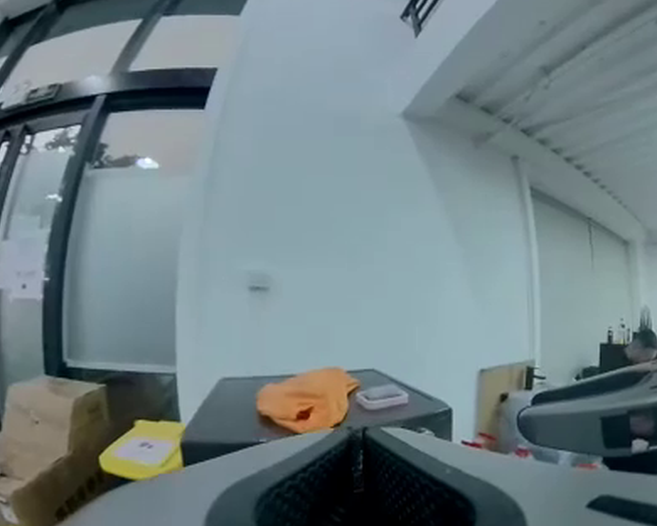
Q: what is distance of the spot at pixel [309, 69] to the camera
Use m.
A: 1.505 meters
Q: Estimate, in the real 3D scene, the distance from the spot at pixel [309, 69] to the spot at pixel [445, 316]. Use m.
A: 1.788 meters
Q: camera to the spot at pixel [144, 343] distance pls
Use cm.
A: 131.6 centimeters
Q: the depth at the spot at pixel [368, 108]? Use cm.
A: 154.4 centimeters
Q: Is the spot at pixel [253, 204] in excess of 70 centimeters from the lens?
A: yes
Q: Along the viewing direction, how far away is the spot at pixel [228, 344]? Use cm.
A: 112.9 centimeters
